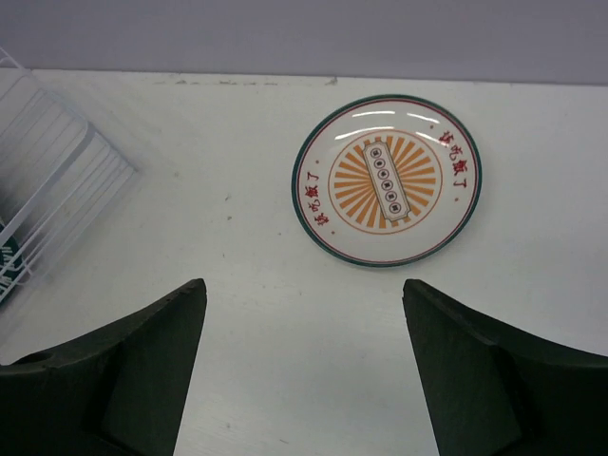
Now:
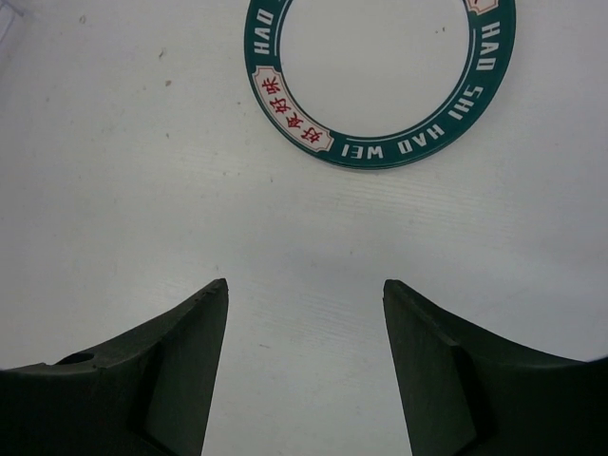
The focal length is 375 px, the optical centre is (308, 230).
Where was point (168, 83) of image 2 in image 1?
[229, 218]
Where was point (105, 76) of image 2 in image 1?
[185, 211]
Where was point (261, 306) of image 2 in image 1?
[285, 403]
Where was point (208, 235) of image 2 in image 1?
[246, 336]
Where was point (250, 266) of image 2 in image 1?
[278, 365]
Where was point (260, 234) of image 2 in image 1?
[289, 337]
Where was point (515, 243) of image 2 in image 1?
hidden
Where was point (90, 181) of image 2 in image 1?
[160, 288]
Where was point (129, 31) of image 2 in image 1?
[207, 182]
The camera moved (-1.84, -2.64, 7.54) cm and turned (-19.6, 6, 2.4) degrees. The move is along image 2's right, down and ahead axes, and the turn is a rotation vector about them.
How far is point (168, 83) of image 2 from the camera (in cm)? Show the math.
Match in image 1: (229, 218)
Lens distortion: small
Corrected for the turn = (229, 218) rotated by (19.6, -6, -2.4) degrees = (176, 85)
Shift in x = 176 − 168 = 8 px, too small to triangulate
Estimated depth ≈ 33.6 cm
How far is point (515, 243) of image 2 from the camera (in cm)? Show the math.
Match in image 1: hidden, so can't triangulate
Estimated depth ≈ 29.2 cm
